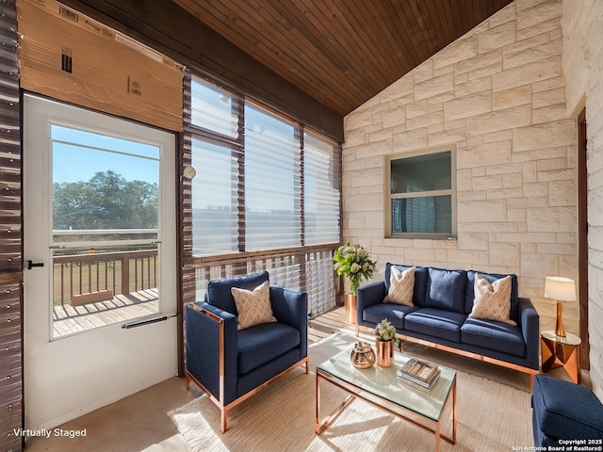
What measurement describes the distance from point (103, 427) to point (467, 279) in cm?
353

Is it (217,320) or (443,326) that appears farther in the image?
(443,326)

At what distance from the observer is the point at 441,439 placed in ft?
5.90

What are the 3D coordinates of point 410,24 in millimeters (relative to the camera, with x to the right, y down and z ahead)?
(1231, -2286, 3104)

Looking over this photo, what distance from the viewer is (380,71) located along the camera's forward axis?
3742 mm

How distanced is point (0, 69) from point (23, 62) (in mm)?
129

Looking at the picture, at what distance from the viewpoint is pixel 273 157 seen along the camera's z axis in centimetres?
350

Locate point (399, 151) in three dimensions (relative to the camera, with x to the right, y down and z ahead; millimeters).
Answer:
(1437, -1104, 4043)

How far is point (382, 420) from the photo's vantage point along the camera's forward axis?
6.41ft

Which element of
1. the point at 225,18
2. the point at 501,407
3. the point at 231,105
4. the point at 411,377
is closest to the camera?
the point at 411,377

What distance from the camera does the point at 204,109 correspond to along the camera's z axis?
2719 mm

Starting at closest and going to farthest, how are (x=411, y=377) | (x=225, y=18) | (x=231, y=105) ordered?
1. (x=411, y=377)
2. (x=225, y=18)
3. (x=231, y=105)

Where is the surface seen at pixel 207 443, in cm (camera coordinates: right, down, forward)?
(-60, 139, 176)

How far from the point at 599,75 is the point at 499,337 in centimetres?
211

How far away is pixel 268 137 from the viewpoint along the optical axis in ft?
11.3

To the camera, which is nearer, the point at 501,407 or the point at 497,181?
the point at 501,407

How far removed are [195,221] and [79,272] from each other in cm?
95

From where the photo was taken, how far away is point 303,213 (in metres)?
3.95

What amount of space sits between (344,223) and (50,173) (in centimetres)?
370

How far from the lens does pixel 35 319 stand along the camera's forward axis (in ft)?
5.99

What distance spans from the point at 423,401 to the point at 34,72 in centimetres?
314

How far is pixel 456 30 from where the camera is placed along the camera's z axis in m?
3.42
